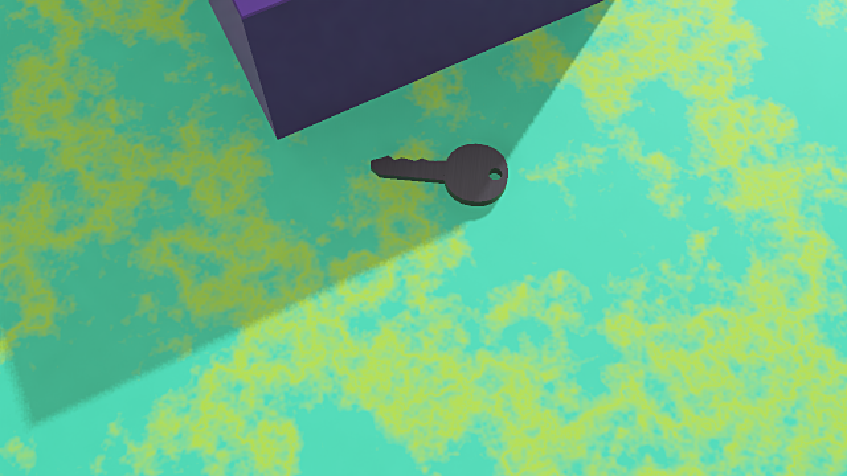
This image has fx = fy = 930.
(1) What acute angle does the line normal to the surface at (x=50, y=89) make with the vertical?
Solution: approximately 0 deg
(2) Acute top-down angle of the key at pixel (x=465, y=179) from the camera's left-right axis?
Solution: approximately 15 deg
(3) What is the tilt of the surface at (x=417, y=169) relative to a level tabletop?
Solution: approximately 1 deg
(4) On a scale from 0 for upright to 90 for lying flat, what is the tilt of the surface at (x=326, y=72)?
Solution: approximately 0 deg
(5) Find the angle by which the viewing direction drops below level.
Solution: approximately 68 deg
